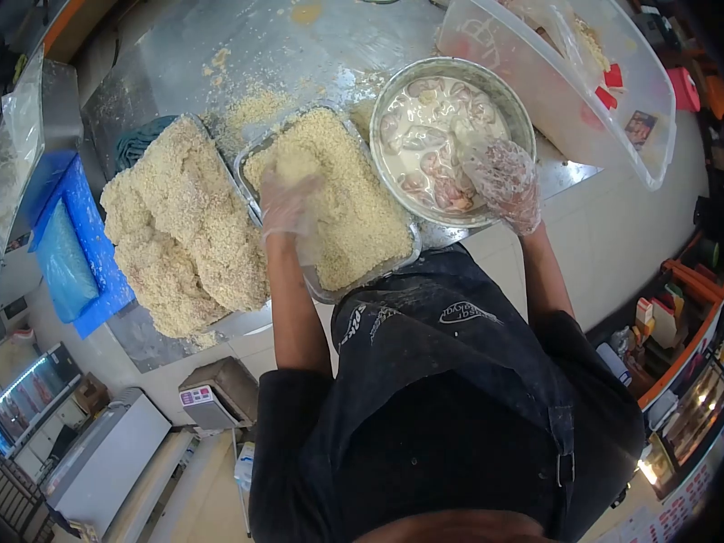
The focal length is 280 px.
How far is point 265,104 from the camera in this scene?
41.2 cm

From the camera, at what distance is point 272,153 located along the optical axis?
428mm

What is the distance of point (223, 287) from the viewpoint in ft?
1.39

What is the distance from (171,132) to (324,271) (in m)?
0.38

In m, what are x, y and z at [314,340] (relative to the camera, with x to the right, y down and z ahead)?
(-0.066, 0.099, 0.386)

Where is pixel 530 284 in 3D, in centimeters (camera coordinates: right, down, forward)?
(24.5, 1.8, 35.1)

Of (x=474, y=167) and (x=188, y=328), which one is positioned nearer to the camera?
(x=474, y=167)

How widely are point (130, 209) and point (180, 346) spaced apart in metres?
0.39

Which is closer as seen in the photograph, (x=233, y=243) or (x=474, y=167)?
(x=474, y=167)

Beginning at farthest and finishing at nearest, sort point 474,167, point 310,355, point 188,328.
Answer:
point 188,328
point 310,355
point 474,167

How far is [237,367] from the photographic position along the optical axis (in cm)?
156.2

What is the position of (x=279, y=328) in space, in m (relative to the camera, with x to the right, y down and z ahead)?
(-0.115, 0.080, 0.375)

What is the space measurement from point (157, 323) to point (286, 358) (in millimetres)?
263

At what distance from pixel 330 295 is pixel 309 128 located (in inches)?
11.23

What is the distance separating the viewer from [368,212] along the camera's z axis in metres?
0.44

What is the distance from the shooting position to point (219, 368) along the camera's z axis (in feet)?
4.79

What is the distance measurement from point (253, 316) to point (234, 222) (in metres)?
0.26

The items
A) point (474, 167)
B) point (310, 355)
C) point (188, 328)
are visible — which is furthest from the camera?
point (188, 328)

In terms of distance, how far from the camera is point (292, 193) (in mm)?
361

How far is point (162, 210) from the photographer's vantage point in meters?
0.34

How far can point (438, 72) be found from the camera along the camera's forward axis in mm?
322

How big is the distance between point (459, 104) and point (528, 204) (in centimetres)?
18.2
